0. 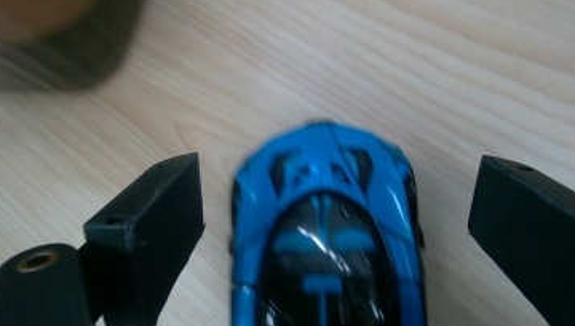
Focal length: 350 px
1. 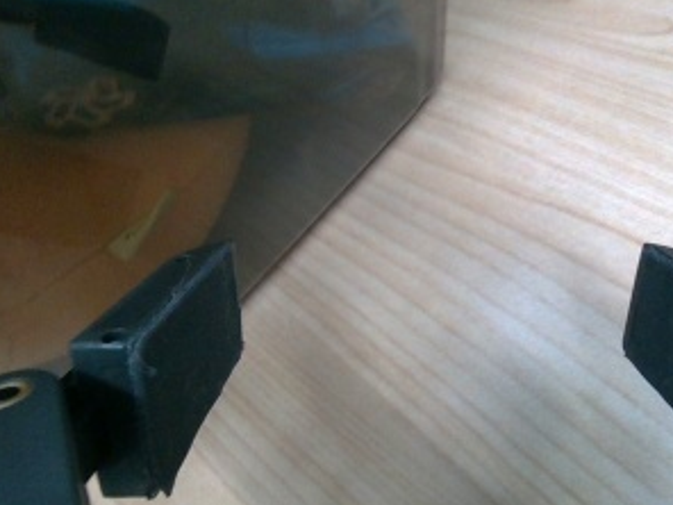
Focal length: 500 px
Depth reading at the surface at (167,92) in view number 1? ~10.4 centimeters.
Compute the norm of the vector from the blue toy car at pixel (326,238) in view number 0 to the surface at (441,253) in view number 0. ~5.2 centimeters.
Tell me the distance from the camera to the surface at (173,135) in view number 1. ~11.0 centimeters.
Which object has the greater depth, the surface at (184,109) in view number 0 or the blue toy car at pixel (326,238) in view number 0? The surface at (184,109) in view number 0.
